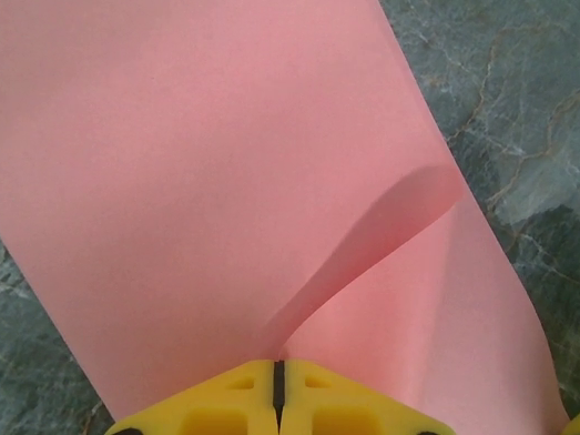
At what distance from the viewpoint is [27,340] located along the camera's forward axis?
0.08 meters

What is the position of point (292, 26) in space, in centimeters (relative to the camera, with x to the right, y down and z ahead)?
(0.0, -4.2, 9.7)

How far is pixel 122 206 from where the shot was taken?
0.279 ft

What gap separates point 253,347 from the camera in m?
0.09

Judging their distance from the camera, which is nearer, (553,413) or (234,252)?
(234,252)

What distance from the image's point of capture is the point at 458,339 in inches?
4.24

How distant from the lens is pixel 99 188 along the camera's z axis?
84mm

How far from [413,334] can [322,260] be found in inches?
1.15

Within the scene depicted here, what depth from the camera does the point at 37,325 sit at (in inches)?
3.22

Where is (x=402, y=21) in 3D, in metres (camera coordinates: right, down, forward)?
(0.027, -0.047, 0.106)

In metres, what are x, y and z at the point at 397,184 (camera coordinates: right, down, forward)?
(0.025, -0.008, 0.104)

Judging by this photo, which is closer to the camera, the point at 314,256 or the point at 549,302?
the point at 314,256

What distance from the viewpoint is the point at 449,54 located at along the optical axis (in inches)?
4.31

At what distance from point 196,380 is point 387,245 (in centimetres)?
5.2

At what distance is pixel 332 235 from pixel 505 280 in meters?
0.05

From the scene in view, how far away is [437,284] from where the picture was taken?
0.11 meters

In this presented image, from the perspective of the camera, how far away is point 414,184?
10.6 centimetres

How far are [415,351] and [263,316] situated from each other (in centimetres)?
3.8

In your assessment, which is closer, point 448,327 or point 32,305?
point 32,305

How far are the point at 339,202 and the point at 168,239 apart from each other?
0.04 meters

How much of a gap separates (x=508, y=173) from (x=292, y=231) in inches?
2.39
